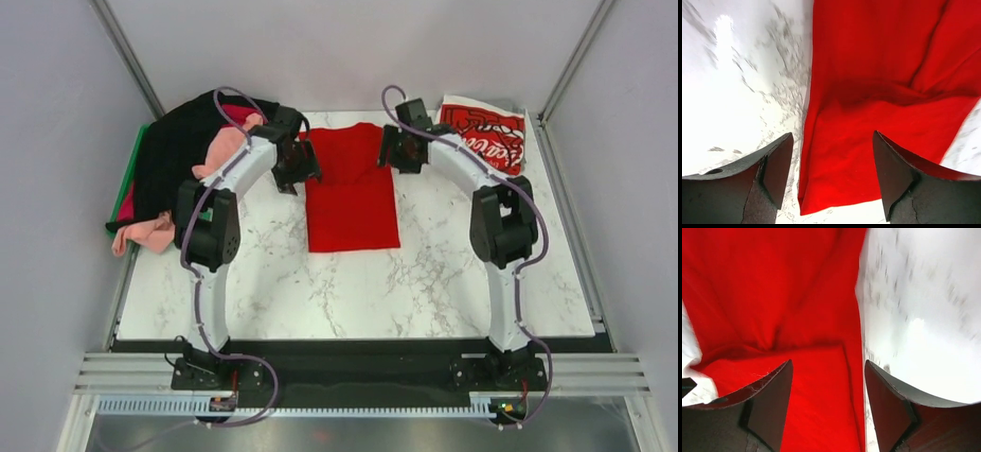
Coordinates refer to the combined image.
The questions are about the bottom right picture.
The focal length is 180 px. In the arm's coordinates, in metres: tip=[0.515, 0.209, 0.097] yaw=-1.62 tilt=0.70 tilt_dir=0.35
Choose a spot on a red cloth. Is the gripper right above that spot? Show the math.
Red cloth: pixel (775, 298)
Spot straight below the gripper: (846, 346)
Error right in the picture ~ -0.087 m
Error up in the picture ~ 0.054 m
Picture right, in the arm's axes = (cos(yaw), sin(yaw)) = (cos(-1.62), sin(-1.62)) = (-0.049, -0.999)
Picture up, in the arm's axes = (-sin(yaw), cos(yaw)) = (0.999, -0.049)
Move = error right * picture right + error up * picture up = -0.087 * (-0.049, -0.999) + 0.054 * (0.999, -0.049) = (0.058, 0.084) m
Goal = tip + move = (0.515, 0.209) + (0.058, 0.084) = (0.573, 0.293) m
Length of the move = sqrt(0.058**2 + 0.084**2) = 0.102 m
Lined up (within 0.02 m)? 0.102 >= 0.02, so no
